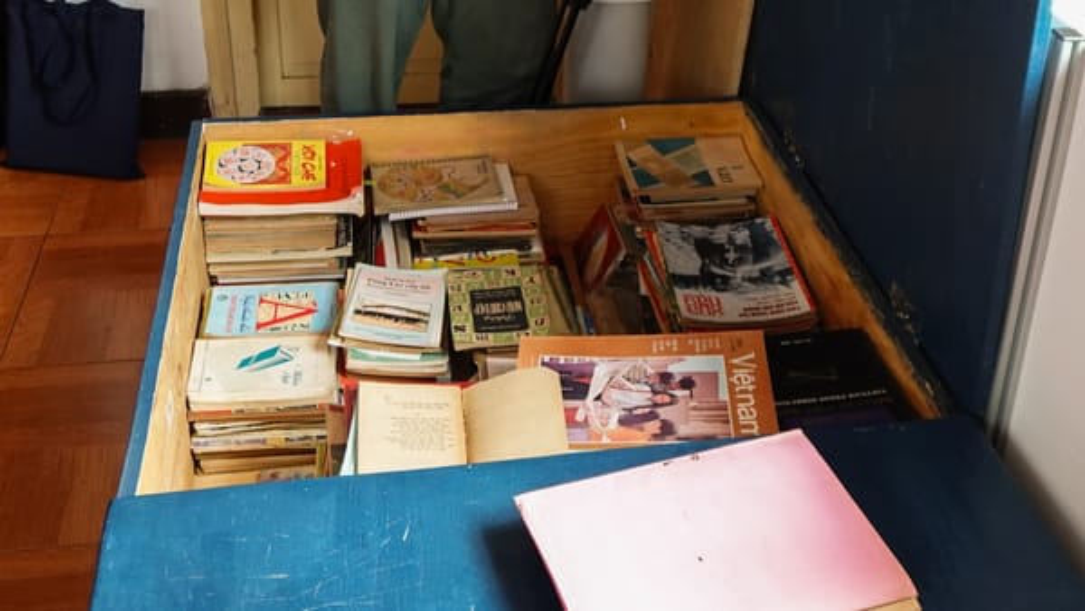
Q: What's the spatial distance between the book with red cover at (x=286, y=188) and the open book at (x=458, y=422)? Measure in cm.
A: about 53.8 centimeters
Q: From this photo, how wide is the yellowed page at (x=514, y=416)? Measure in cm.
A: about 11.1 centimeters
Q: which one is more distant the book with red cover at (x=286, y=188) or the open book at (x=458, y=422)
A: the book with red cover
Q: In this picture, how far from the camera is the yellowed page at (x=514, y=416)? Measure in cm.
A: about 198.0 centimeters
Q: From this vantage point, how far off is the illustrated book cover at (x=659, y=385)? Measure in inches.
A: about 80.3 inches
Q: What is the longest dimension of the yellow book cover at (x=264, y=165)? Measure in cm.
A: about 16.7 centimeters
